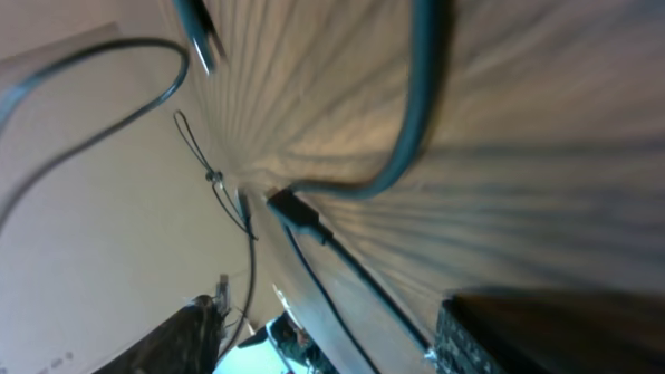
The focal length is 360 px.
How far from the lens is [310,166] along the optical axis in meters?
0.136

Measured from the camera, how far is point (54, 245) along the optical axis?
0.815 m

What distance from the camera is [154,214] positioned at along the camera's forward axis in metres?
0.887

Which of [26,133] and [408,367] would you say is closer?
[408,367]

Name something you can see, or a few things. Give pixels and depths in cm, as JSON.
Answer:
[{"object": "black plug", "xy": [296, 214], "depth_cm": 15.5}]

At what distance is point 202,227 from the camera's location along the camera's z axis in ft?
3.039

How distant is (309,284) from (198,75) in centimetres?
18.6

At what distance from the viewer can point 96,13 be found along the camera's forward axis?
638mm

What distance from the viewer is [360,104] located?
0.081m

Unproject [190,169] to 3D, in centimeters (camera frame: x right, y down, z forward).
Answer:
(-35.8, -4.5, 91.1)

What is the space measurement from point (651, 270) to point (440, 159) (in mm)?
34

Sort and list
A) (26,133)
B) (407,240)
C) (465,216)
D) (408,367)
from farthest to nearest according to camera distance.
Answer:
(26,133) → (408,367) → (407,240) → (465,216)

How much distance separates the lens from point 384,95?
0.071 m

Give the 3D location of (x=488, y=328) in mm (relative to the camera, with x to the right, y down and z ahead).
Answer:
(33, 30, 76)

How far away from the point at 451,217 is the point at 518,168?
0.023 meters

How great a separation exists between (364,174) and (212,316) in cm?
5.2

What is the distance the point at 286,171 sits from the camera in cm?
17.2

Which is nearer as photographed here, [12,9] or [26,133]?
[12,9]
